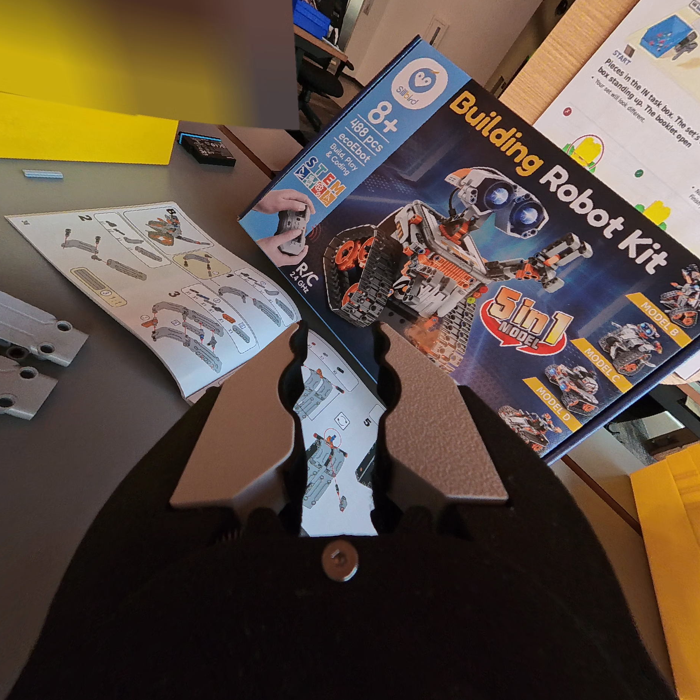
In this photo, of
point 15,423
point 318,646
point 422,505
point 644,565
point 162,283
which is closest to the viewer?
point 318,646

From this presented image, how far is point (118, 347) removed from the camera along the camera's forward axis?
0.19m

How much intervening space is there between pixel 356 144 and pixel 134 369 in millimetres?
246

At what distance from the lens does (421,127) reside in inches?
9.89

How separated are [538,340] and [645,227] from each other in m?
0.10

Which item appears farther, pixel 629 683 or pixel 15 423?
pixel 15 423

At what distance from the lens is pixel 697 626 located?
0.27 metres

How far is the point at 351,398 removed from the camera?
0.847 ft

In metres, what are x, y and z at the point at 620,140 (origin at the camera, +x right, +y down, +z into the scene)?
(0.244, -0.188, 0.277)

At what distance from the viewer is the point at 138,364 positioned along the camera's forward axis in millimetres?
192

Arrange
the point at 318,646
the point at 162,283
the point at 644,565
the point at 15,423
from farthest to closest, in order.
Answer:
the point at 644,565
the point at 162,283
the point at 15,423
the point at 318,646

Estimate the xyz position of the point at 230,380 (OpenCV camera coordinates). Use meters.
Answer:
(-0.038, 0.010, 0.096)

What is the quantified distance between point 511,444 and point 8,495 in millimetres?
201

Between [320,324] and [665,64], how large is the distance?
0.36 metres

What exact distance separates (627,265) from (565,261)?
3.8 cm

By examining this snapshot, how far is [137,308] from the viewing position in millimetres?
200

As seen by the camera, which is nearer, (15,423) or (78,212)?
(15,423)

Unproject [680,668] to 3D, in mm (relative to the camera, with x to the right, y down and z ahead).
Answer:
(276, 266, 258)

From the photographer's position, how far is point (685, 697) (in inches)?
9.65

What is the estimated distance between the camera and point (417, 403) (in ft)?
0.29

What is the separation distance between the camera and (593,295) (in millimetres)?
218

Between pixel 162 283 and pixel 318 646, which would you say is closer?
pixel 318 646

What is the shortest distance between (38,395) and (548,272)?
1.048ft
